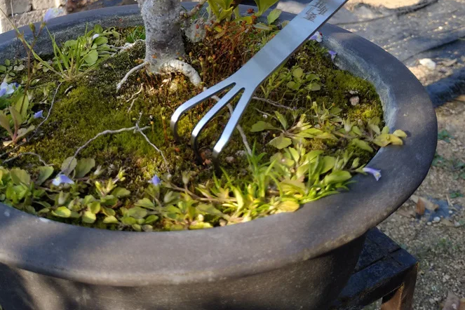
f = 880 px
Which is the more distant of the rake tine seen at column 231, row 126 and the exposed root seen at column 182, row 70?
The exposed root.
Can you measure the exposed root seen at column 182, row 70 to the rake tine seen at column 231, row 126? In cm, please.
About 10.5 centimeters.
What is the depth value of the garden rake tool? In cm, please.
About 44.4 centimeters.
What's the depth to point column 387, row 85? In cm, please.
About 51.9 centimeters.
Report the depth value at point column 125, row 115. In cm, please.
About 51.2 centimeters.
I'd like the distance from the camera to point column 319, row 58. In cm, please.
About 57.4 centimeters.
is the camera less than 100 centimeters away from point column 120, row 147
Yes.
